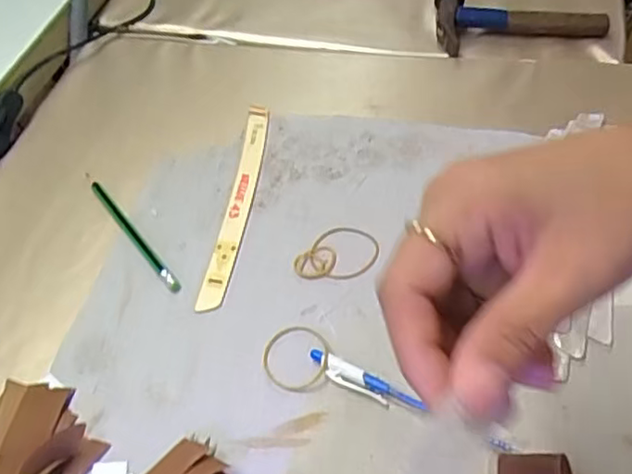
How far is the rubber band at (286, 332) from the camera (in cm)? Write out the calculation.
Edges: (262, 354), (330, 354)
True span across the view: about 4.3 cm
Span in the image = 330 - 262 = 68 px
Focal length: about 630 px
Depth = focal length * true span / span in the image = 630 * 4.3 / 68 = 39.8 cm
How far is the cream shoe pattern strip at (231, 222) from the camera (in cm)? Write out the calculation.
Edges: (265, 108), (208, 312)
True span across the view: about 16.4 cm
Span in the image = sqrt((265 - 208)^2 + (312 - 108)^2) = 212 px
Depth = focal length * true span / span in the image = 630 * 16.4 / 212 = 48.7 cm
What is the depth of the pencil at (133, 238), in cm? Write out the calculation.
Edges: (85, 174), (179, 290)
True span across the view: about 11.2 cm
Span in the image = sqrt((179 - 85)^2 + (290 - 174)^2) = 149 px
Depth = focal length * true span / span in the image = 630 * 11.2 / 149 = 47.4 cm
